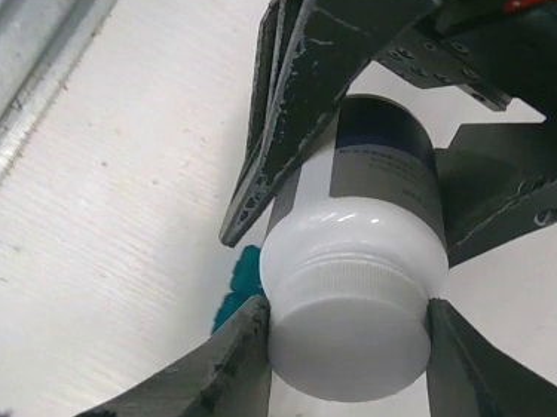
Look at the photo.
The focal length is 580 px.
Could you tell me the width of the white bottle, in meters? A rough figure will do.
0.05
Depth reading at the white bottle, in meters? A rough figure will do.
0.13
